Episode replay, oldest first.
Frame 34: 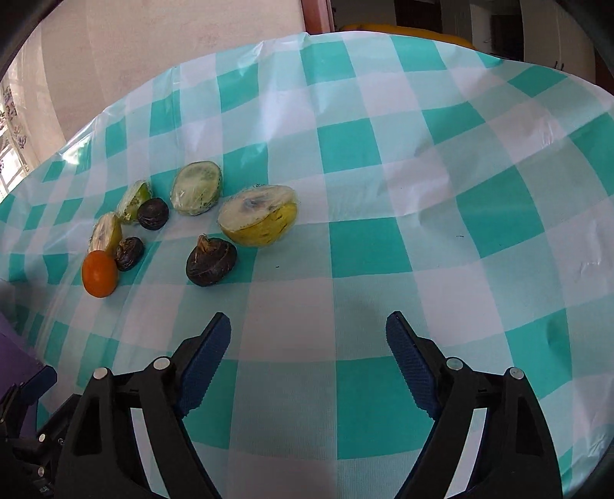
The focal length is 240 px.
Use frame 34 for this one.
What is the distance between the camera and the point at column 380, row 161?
~206 mm.
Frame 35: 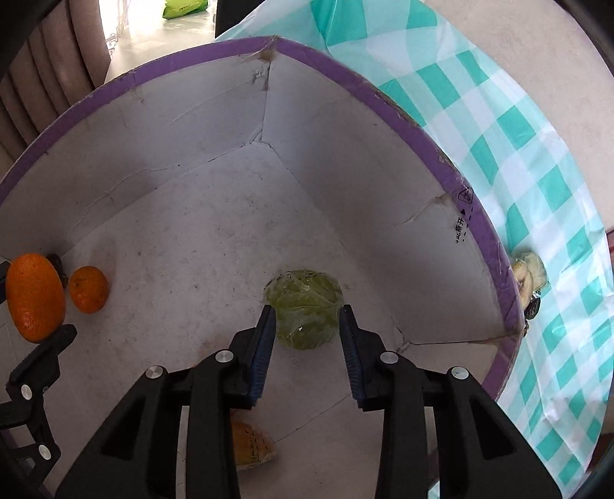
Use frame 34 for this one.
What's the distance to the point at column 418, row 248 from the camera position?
~165 mm.
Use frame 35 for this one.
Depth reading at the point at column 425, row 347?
~155 mm.
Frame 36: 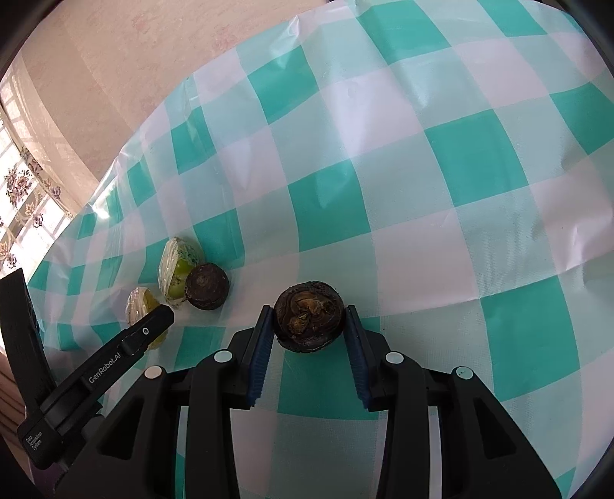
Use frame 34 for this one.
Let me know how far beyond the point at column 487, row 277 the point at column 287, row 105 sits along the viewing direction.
~91 mm.
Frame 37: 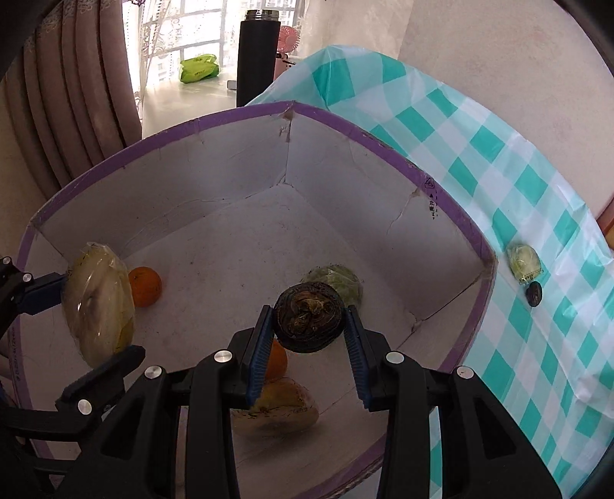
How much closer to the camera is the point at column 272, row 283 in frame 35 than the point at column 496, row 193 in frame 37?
139 mm.
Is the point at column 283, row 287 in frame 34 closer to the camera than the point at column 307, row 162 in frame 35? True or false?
True.
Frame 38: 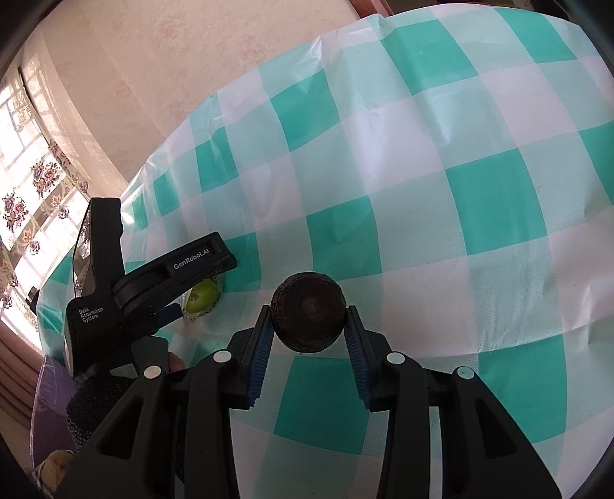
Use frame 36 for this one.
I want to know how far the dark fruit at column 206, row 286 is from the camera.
~179 mm.
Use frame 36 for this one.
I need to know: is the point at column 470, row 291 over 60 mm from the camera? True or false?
True.
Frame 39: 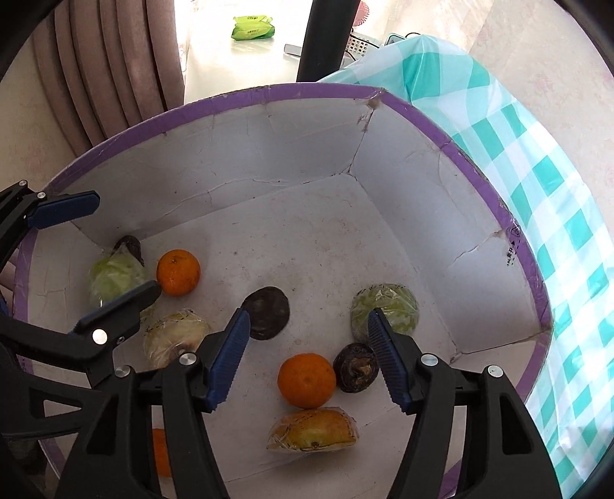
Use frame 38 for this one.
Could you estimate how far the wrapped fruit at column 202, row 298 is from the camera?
~207 mm.
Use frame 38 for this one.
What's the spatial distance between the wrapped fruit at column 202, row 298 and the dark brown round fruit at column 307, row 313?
~139 mm.
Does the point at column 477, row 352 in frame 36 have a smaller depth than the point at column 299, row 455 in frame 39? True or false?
True.
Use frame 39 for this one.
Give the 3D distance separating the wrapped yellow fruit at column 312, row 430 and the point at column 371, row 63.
~289 mm.
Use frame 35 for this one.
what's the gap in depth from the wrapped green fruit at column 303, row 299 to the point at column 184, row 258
~25 mm.
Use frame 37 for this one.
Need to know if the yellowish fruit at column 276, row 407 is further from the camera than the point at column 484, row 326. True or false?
False.
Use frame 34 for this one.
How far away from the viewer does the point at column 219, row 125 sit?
~242 mm.
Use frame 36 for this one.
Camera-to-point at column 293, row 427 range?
~102 mm.
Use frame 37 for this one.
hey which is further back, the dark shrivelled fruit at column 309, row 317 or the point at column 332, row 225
The point at column 332, row 225.
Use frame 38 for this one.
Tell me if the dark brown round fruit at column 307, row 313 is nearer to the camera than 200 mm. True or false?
True.
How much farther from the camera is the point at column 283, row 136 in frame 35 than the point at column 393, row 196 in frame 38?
40 mm.
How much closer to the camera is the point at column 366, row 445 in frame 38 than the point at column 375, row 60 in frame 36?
34 mm.
